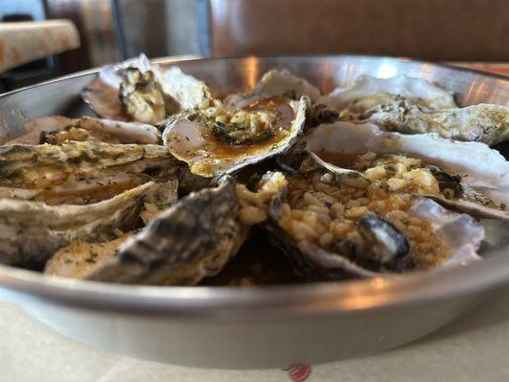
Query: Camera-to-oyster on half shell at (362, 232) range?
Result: Approx. 27.4 cm
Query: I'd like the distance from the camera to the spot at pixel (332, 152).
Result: Approx. 37.0 cm
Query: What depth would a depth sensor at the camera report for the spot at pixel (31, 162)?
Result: Approx. 31.2 cm
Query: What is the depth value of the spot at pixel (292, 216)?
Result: Approx. 27.6 cm
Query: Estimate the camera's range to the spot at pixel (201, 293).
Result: Approx. 20.6 cm
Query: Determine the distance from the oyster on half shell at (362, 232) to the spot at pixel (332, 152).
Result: Approx. 10.2 cm
